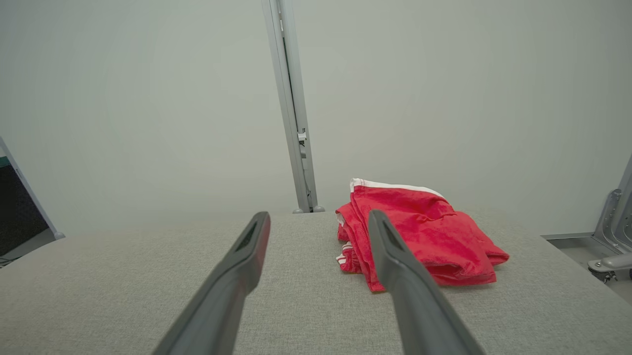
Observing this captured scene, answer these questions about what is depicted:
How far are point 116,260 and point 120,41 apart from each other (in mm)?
620

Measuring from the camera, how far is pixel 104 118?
29.15 inches

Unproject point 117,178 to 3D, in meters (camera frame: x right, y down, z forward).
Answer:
(-0.678, -0.060, 0.820)

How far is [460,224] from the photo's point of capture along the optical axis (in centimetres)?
30.9

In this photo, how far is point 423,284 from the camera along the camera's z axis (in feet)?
0.23

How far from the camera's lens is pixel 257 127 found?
734 mm

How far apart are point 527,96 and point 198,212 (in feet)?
3.48

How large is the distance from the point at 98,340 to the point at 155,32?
2.435ft

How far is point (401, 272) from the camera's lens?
0.08 m

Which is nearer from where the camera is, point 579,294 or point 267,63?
point 579,294

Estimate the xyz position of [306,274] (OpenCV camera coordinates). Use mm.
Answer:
(-12, 107, 332)

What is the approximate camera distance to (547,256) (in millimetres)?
327

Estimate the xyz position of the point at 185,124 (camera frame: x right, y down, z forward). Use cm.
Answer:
(-39.7, -22.1, 74.0)

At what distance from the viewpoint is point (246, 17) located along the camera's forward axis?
627 millimetres

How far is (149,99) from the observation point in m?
0.72

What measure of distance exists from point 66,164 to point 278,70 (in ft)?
2.63

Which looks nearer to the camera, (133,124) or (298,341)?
(298,341)

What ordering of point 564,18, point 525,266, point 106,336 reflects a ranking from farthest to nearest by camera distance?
point 564,18
point 525,266
point 106,336

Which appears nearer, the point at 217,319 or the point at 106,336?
the point at 217,319

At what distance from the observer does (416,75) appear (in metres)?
0.65

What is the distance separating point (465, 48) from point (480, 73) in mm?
76

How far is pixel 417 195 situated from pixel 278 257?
8.92 inches

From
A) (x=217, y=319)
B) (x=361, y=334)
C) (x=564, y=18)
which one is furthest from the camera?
(x=564, y=18)
